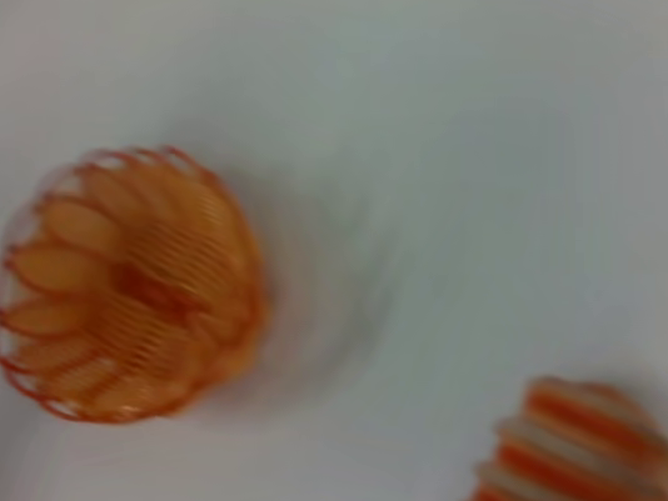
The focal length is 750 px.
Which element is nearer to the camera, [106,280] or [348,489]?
[348,489]

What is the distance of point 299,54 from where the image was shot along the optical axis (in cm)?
44.1

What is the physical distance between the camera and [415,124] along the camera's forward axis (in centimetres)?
37.5

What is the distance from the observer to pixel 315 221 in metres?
0.38

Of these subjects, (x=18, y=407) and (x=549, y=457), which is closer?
(x=549, y=457)

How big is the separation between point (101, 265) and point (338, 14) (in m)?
0.19

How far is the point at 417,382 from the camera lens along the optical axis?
0.32 meters

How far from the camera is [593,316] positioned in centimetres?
29.1

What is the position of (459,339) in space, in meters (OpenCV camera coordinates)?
(0.053, 0.037, 0.317)

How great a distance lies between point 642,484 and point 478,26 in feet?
0.76

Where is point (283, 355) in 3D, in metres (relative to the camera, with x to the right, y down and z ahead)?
(-0.024, 0.050, 0.361)

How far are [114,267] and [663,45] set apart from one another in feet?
0.95

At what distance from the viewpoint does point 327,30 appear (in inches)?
17.18

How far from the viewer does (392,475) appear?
0.31 metres

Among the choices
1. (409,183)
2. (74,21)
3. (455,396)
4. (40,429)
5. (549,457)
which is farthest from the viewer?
(74,21)

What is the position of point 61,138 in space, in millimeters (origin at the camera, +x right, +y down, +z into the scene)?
(-190, -79, 536)

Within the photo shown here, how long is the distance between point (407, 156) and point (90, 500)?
0.24 meters

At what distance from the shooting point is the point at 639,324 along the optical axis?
0.924ft

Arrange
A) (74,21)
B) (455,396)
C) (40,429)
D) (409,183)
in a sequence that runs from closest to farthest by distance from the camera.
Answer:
(455,396), (409,183), (40,429), (74,21)

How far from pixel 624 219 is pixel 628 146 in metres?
0.03

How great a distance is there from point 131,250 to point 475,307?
19.4 centimetres

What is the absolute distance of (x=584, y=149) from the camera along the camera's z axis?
32.1 centimetres
